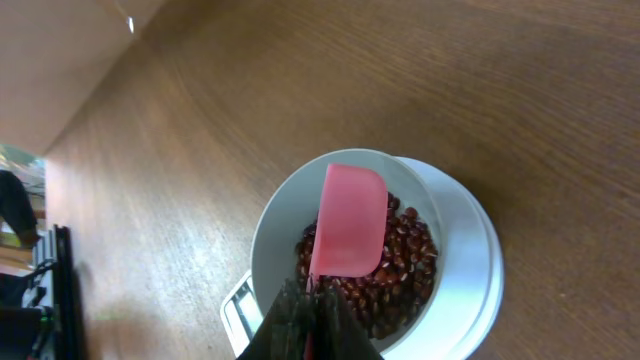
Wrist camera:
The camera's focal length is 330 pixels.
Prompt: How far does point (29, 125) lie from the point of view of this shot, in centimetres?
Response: 76.8 cm from the camera.

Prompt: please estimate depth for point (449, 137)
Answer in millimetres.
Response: It's about 264 mm away.

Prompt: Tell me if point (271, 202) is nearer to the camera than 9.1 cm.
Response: No.

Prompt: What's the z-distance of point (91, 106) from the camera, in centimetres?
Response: About 75.8 cm from the camera.

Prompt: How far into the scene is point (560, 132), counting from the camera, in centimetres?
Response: Estimated at 22.4 cm.

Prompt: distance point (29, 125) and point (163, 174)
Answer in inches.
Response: About 22.2 in, straight-line.

